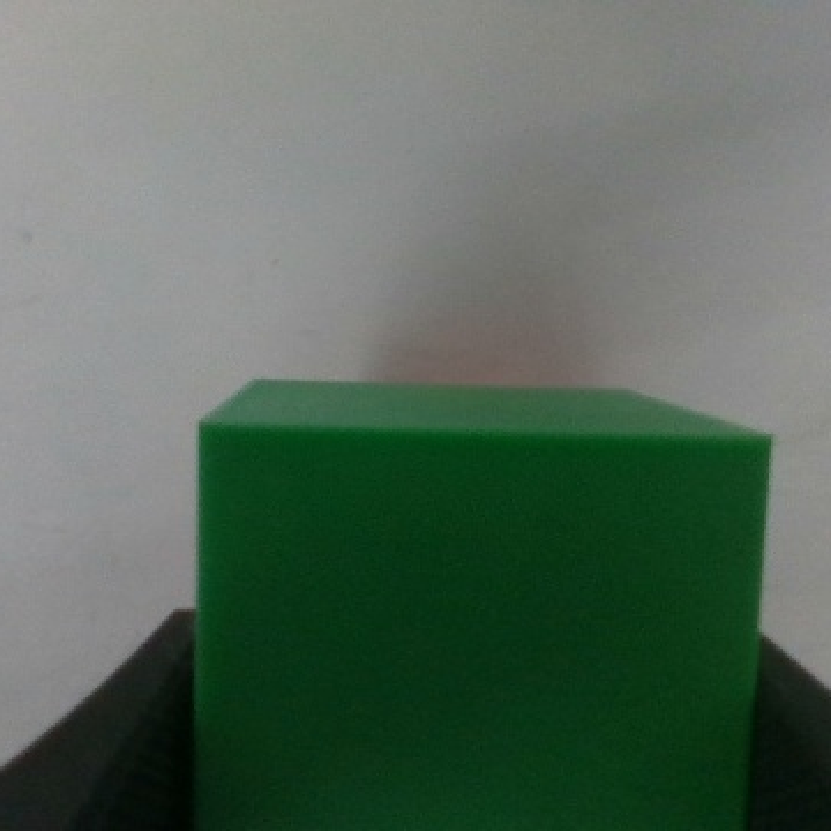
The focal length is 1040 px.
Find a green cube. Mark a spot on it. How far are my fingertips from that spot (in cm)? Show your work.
Where the fingertips would meet: pixel (450, 691), depth ~ 11.9 cm
Green cube: pixel (478, 605), depth ~ 10.1 cm
Ahead = object depth - fingertip depth = 10.1 - 11.9 = -1.8 cm
Right of the fingertips ~ 0.2 cm
Down from the fingertips ~ -1.3 cm
Straight-line distance = sqrt(ahead**2 + right**2 + down**2) = sqrt((-1.8)**2 + 0.2**2 + (-1.3)**2) = 2.2 cm
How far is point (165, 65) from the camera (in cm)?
20.0
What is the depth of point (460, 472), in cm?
10.1
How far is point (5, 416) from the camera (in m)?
0.208
